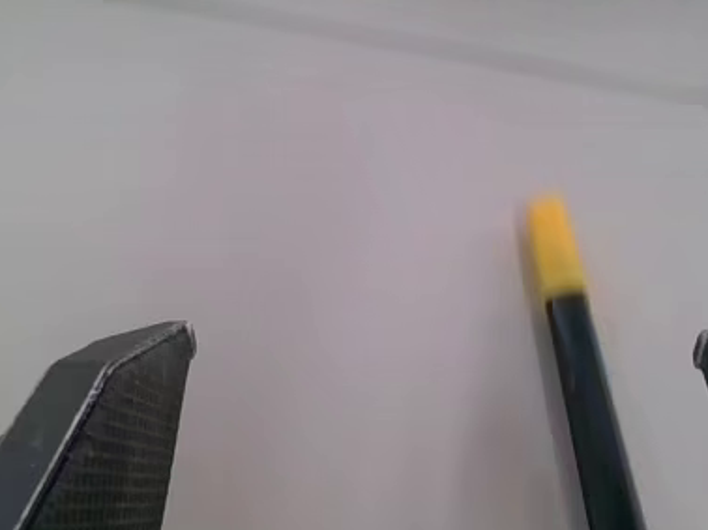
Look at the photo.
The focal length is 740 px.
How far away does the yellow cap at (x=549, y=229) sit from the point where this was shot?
approx. 8 in
